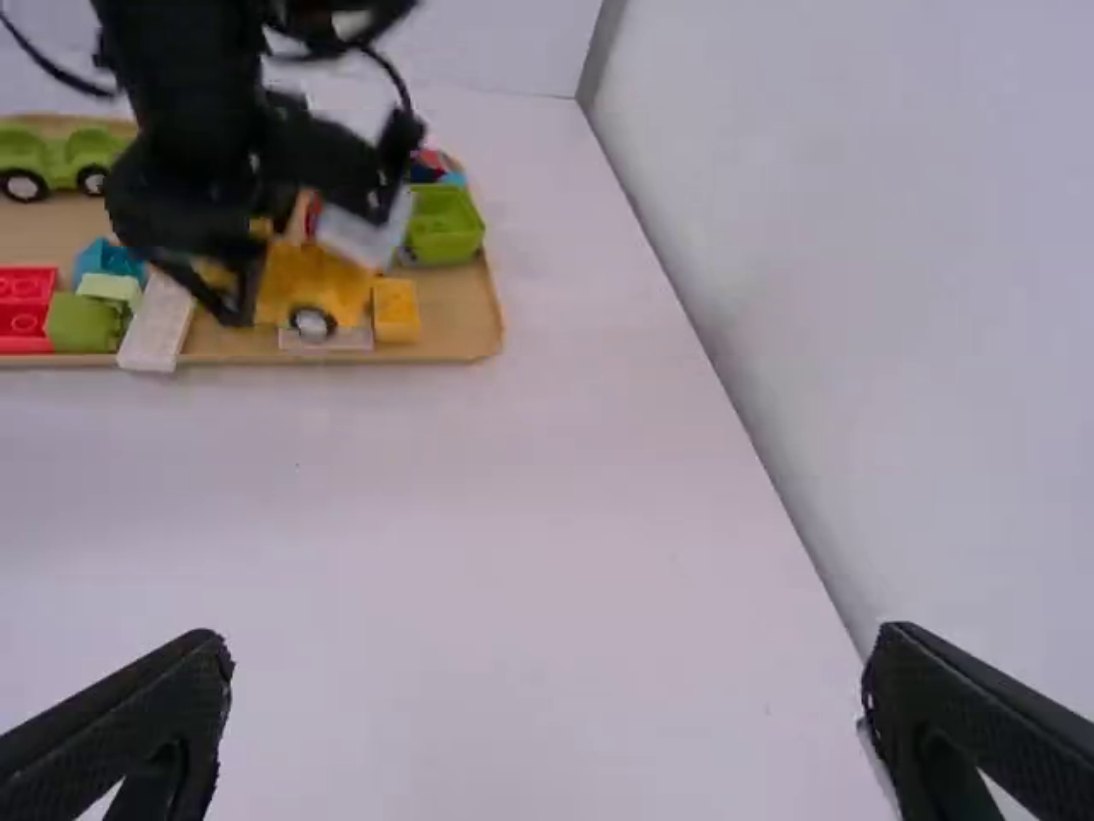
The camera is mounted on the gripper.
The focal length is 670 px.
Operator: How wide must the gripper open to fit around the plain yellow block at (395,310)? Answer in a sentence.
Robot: The estimated width of the plain yellow block at (395,310) is 35 mm.
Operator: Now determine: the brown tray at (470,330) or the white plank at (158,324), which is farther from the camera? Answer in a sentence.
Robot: Between the brown tray at (470,330) and the white plank at (158,324), the more distant from the lens is the brown tray.
